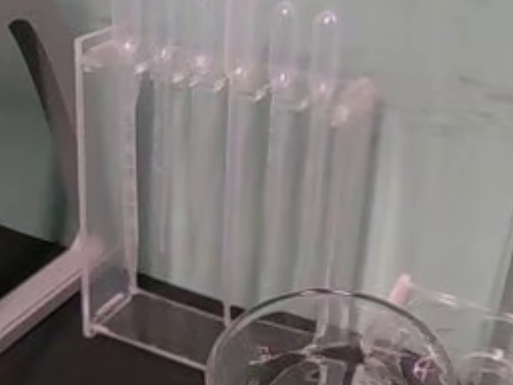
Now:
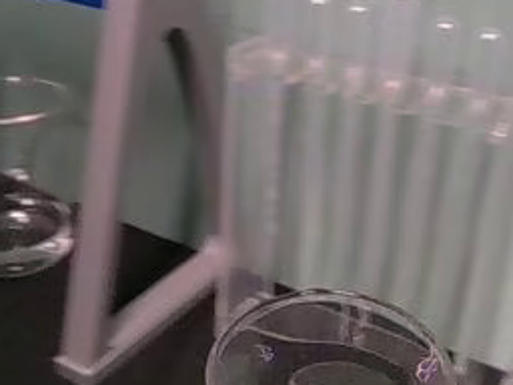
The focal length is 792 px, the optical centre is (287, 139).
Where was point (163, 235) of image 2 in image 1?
[34, 234]
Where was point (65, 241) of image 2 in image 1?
out of view
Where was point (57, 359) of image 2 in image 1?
out of view
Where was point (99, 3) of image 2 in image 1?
out of view
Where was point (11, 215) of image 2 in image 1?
out of view
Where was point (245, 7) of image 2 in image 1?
out of view
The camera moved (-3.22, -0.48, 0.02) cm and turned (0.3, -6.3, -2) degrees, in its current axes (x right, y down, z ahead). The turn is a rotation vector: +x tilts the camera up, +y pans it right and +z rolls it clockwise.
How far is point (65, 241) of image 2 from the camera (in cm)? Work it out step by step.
Same point in image 1: out of view, so can't triangulate
Estimated depth ≈ 56.4 cm
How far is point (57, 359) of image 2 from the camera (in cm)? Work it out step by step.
Same point in image 1: out of view, so can't triangulate
Estimated depth ≈ 44.8 cm
